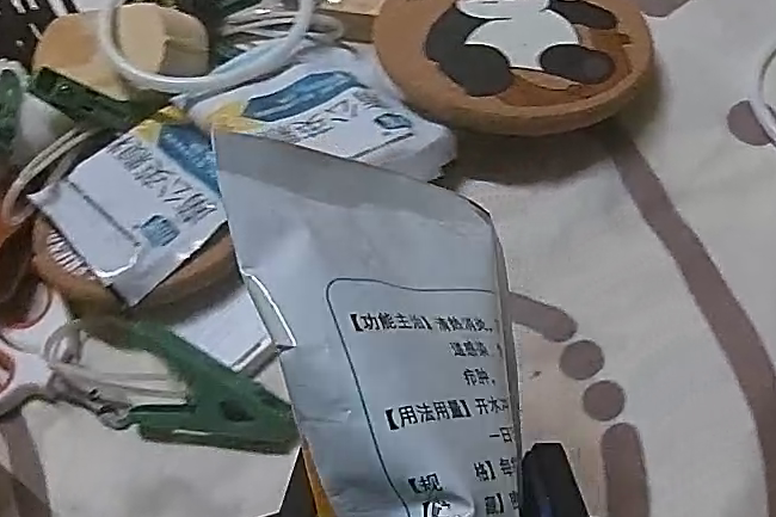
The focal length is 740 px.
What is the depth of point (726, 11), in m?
0.267
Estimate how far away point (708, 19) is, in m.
0.265
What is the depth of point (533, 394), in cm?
19.6
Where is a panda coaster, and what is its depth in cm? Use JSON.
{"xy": [497, 44], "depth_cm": 23.6}
